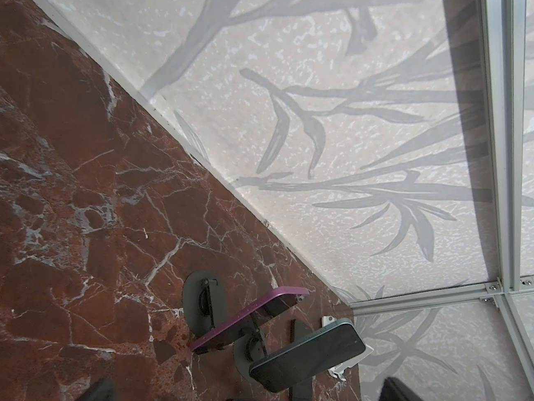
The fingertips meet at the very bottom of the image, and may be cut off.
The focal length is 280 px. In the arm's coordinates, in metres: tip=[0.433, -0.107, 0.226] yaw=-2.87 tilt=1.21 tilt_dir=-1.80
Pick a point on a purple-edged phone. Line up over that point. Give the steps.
Purple-edged phone: pixel (273, 303)
Spot straight below the gripper: (19, 400)
Gap right in the image ≈ 0.158 m
Gap up in the image ≈ 0.079 m
Image right, in the arm's axes = (cos(yaw), sin(yaw)) = (cos(-2.87), sin(-2.87)) = (-0.963, -0.268)
Image up, in the arm's axes = (-sin(yaw), cos(yaw)) = (0.268, -0.963)
Move = gap right × image right + gap up × image up = 0.158 × (-0.963, -0.268) + 0.079 × (0.268, -0.963) = (-0.131, -0.118) m
Goal = tip + move = (0.433, -0.107) + (-0.131, -0.118) = (0.302, -0.225) m
Distance to move = √((-0.131)² + (-0.118)²) = 0.176 m
Lined up already (within 0.02 m)? 0.176 ≥ 0.02, so no
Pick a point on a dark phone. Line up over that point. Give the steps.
Dark phone: pixel (334, 344)
Spot straight below the gripper: (19, 400)
Gap right in the image ≈ 0.274 m
Gap up in the image ≈ 0.053 m
Image right, in the arm's axes = (cos(yaw), sin(yaw)) = (cos(-2.87), sin(-2.87)) = (-0.963, -0.268)
Image up, in the arm's axes = (-sin(yaw), cos(yaw)) = (0.268, -0.963)
Move = gap right × image right + gap up × image up = 0.274 × (-0.963, -0.268) + 0.053 × (0.268, -0.963) = (-0.250, -0.124) m
Goal = tip + move = (0.433, -0.107) + (-0.250, -0.124) = (0.183, -0.231) m
Distance to move = √((-0.250)² + (-0.124)²) = 0.279 m
Lined up already (within 0.02 m)? 0.279 ≥ 0.02, so no
